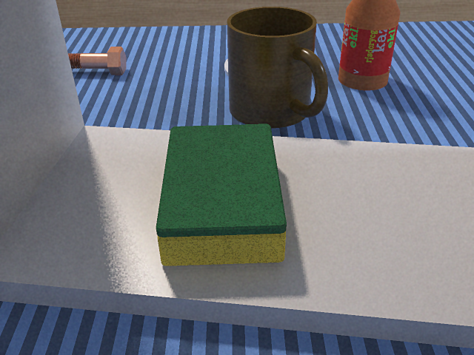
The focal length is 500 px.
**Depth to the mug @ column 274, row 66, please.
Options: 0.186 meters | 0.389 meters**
0.389 meters

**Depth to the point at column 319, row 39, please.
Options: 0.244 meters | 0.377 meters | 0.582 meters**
0.582 meters

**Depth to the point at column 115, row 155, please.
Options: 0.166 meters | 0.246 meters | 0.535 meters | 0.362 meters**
0.362 meters

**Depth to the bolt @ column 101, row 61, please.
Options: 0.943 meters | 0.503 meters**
0.503 meters

